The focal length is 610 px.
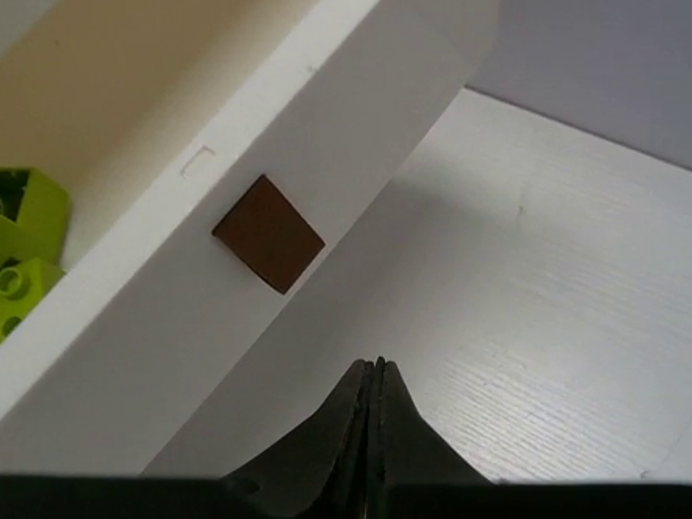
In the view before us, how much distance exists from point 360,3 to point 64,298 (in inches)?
3.96

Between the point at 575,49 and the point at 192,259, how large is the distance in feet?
0.865

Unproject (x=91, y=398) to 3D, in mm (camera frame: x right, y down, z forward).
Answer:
(-64, 35, 157)

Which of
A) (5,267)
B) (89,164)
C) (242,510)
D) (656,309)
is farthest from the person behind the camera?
(656,309)

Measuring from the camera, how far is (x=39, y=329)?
0.143 metres

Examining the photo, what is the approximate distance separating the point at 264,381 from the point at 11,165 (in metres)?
0.188

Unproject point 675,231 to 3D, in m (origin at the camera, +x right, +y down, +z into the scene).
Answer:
(0.193, -0.017, 0.343)

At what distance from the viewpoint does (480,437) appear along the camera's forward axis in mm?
324

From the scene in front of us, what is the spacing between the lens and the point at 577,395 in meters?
0.321

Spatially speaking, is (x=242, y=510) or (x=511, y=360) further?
(x=511, y=360)

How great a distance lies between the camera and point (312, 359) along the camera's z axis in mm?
363

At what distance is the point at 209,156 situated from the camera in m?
0.151

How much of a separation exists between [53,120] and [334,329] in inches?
7.52

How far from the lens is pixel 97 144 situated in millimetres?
234

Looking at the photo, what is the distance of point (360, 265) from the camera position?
0.378 meters

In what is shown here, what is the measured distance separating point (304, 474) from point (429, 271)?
294 mm

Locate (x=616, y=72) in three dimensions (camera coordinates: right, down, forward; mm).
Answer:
(147, -102, 327)

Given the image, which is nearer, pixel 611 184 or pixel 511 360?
pixel 511 360

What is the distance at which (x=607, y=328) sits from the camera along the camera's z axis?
13.03 inches

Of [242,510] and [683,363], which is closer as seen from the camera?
[242,510]

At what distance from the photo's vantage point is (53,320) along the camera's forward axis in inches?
5.63

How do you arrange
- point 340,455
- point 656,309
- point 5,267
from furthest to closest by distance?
point 656,309, point 5,267, point 340,455

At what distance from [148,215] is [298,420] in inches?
8.98
